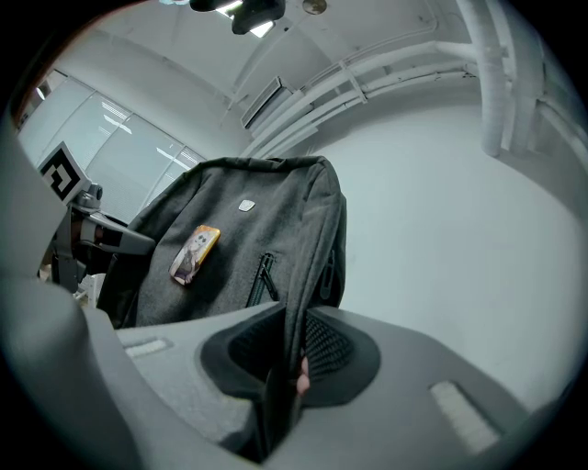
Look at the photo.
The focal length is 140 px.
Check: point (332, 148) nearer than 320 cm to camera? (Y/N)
Y.

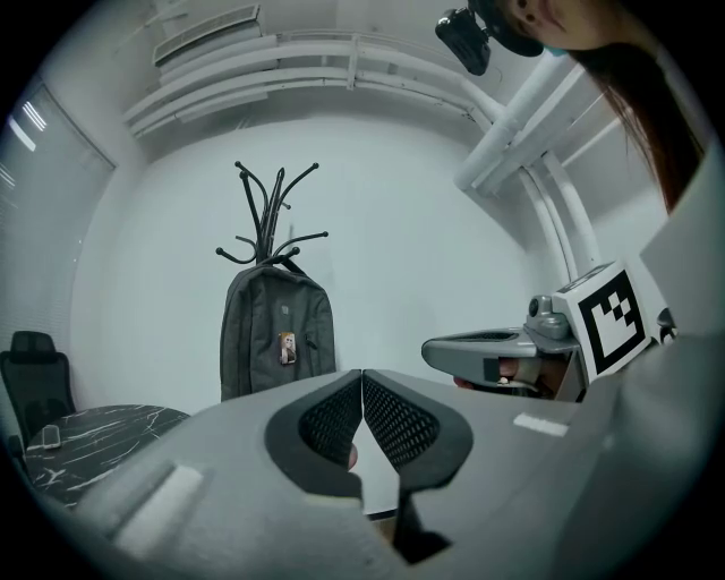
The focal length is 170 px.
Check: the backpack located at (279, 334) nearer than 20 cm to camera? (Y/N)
N.

